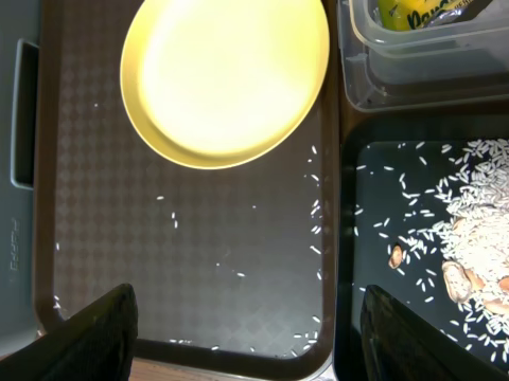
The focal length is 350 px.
Question: Exercise: find the lateral displacement from the fingertips to the black tray at x=369, y=191.
Answer: Right 3.6 in.

Question: How far is the black tray at x=369, y=191 beyond where the jaws currently end, along the gripper axis?
Answer: Around 6.4 in.

